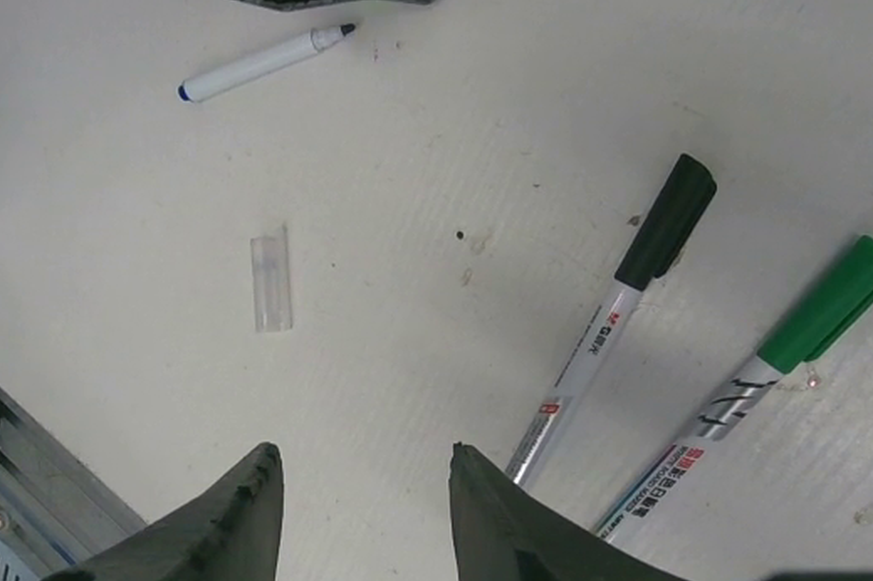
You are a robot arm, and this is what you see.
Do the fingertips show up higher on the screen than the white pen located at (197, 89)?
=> no
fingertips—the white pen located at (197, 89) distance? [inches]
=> 8.3 inches
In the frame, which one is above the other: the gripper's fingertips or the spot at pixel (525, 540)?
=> the gripper's fingertips
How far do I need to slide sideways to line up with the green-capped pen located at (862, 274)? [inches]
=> right by 5.3 inches
